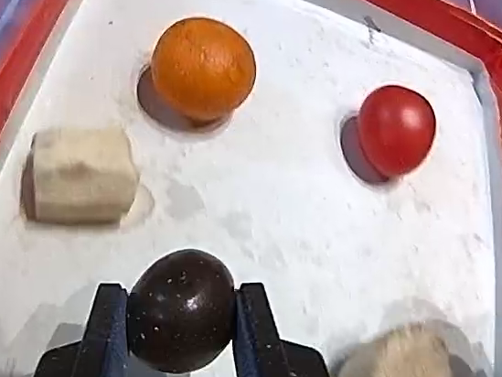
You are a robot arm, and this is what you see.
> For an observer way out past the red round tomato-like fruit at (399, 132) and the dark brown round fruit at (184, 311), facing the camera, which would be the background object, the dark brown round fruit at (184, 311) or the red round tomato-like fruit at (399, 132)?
the dark brown round fruit
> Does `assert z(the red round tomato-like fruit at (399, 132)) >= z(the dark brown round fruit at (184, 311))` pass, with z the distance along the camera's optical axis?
yes
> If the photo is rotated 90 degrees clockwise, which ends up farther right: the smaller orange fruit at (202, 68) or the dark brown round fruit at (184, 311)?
the smaller orange fruit
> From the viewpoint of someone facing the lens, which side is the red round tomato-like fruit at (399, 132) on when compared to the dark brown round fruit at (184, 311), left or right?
left
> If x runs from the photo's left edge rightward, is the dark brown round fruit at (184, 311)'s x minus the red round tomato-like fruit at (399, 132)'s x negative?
yes
